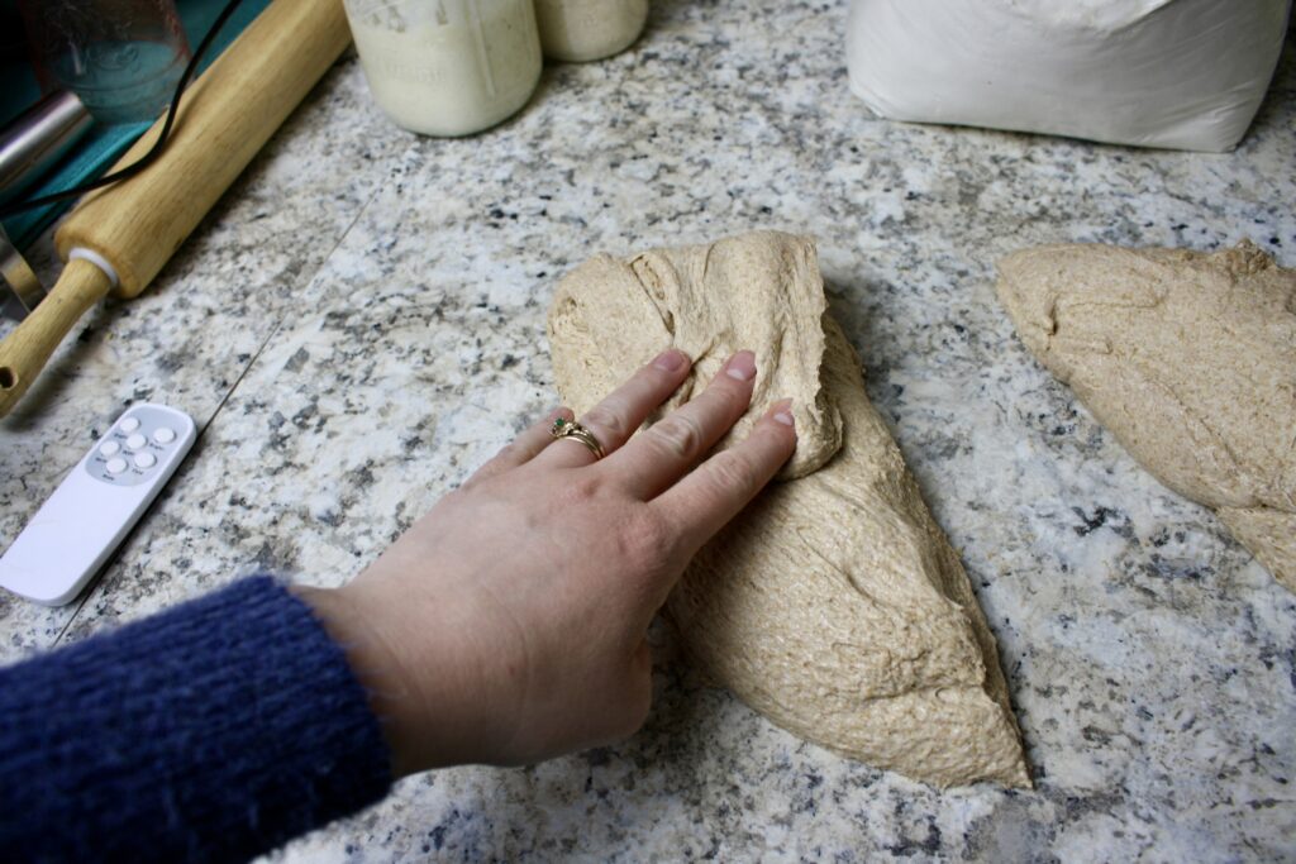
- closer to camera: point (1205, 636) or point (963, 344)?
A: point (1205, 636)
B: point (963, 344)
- A
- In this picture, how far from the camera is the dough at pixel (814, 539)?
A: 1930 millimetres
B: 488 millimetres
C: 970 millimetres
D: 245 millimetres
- B
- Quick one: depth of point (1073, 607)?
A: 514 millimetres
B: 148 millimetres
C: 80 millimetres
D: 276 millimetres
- A
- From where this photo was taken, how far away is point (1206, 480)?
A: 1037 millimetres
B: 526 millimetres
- B
